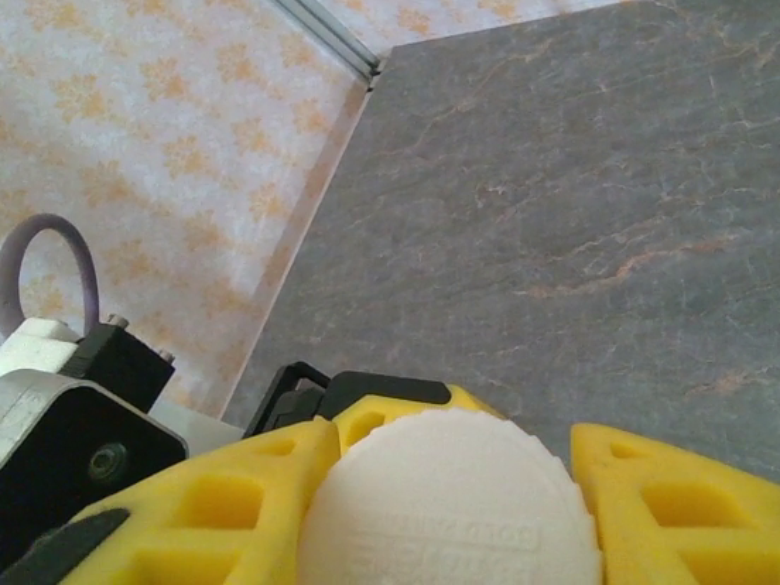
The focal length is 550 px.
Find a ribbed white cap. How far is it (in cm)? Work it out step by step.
Location: (452, 507)
Edge pixels: (315, 496), (581, 496)
Span in pixels = 581 − 315 = 266 px
True span ≈ 3.5 cm
Depth = focal length × true span ÷ span in pixels = 550 × 3.5 ÷ 266 = 7.2 cm
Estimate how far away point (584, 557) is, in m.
0.070
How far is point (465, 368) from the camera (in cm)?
48.7
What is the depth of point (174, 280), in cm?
69.9
